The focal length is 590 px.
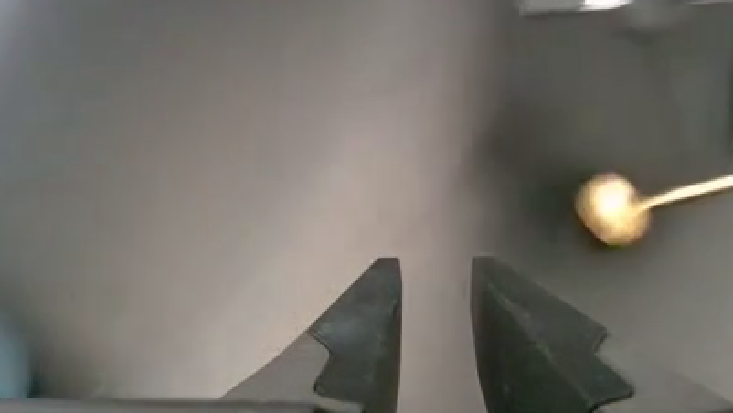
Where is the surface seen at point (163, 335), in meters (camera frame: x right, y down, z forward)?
(-0.094, 0.060, 0.280)

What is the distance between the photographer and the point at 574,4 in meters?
0.265

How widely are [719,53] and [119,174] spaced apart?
391mm

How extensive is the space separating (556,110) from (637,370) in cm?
31.7

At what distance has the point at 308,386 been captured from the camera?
61mm

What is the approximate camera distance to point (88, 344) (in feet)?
0.903

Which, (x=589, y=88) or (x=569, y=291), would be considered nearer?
(x=569, y=291)

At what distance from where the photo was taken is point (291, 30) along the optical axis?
1.227 ft

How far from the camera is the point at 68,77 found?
34.4 centimetres

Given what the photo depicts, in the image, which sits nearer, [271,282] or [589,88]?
[271,282]

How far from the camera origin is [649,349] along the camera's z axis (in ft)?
0.966

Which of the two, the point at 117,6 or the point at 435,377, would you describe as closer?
the point at 435,377

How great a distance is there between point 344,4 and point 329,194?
145 mm

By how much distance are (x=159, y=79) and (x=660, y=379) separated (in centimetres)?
33.7

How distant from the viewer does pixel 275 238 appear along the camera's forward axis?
30.7cm

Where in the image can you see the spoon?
(611,205)

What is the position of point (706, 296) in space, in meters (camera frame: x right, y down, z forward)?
(0.180, 0.048, 0.310)

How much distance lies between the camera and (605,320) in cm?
30.0
